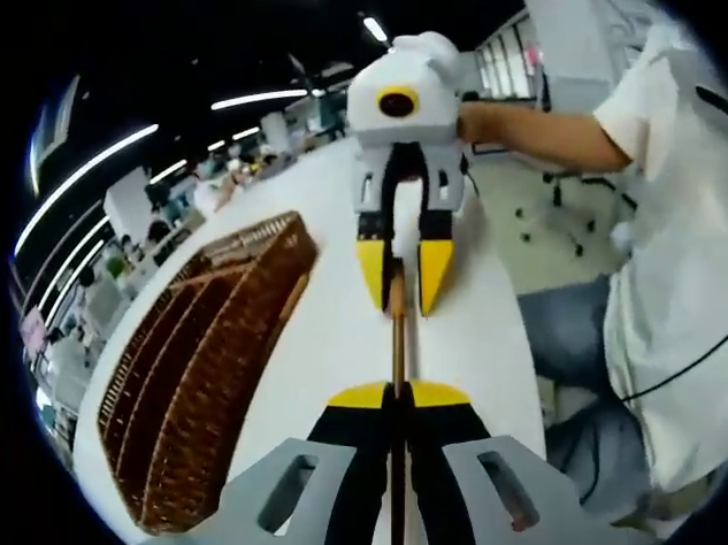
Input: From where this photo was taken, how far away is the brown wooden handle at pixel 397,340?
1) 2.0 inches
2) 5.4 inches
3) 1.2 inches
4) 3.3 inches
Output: 2
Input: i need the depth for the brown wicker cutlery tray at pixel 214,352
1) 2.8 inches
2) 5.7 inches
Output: 2
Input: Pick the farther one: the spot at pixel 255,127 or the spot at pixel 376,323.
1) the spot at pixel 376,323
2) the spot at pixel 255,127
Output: 2
